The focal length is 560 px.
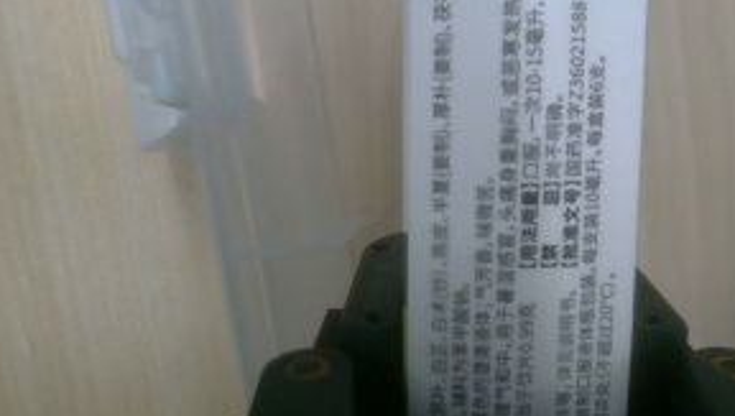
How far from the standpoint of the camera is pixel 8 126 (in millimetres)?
217

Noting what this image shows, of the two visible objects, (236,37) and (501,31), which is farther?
(236,37)

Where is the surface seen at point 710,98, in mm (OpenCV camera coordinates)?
(126, -41, 192)

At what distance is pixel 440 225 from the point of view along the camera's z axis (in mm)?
69

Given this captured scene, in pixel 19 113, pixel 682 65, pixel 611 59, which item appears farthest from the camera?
pixel 19 113

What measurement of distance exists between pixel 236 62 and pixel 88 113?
0.186ft

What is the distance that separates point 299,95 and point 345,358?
14.6 cm

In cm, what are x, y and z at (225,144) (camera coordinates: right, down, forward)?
(-5.0, -2.3, 21.0)

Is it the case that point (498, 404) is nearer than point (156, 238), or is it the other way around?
point (498, 404)

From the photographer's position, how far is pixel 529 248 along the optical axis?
6.7 centimetres

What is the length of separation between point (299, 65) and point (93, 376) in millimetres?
142

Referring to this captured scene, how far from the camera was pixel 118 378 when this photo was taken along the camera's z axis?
222mm

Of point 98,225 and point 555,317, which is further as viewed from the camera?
point 98,225

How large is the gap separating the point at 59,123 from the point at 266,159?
7.5 centimetres

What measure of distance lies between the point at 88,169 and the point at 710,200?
230 millimetres

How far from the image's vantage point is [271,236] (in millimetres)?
211

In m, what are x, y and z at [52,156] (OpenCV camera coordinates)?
(-0.113, -0.018, 0.216)

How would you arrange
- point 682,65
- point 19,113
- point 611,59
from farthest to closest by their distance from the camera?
point 19,113
point 682,65
point 611,59

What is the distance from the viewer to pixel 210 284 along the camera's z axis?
8.47 inches

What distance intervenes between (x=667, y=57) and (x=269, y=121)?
0.146 meters

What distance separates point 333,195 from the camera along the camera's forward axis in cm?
20.8

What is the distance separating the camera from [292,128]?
207 millimetres

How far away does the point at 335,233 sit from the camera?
0.209m
